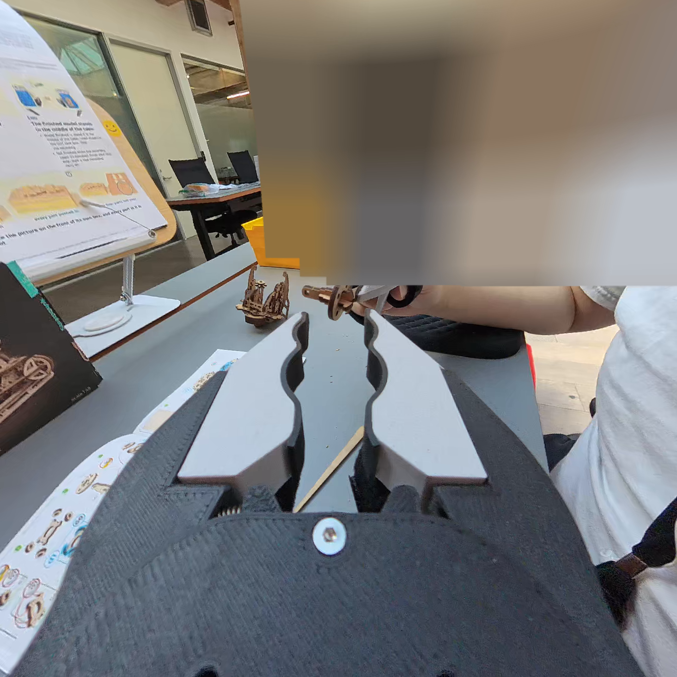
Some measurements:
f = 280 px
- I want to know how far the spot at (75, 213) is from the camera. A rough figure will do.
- 41 centimetres
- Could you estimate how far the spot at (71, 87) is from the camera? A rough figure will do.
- 43 centimetres
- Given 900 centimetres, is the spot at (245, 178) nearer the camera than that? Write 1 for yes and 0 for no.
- 1
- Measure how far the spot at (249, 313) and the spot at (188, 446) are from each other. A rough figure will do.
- 40 centimetres
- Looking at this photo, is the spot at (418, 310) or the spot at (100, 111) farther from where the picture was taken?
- the spot at (100, 111)
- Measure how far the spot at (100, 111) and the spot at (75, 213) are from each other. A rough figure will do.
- 19 centimetres
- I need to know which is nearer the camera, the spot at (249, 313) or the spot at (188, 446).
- the spot at (188, 446)
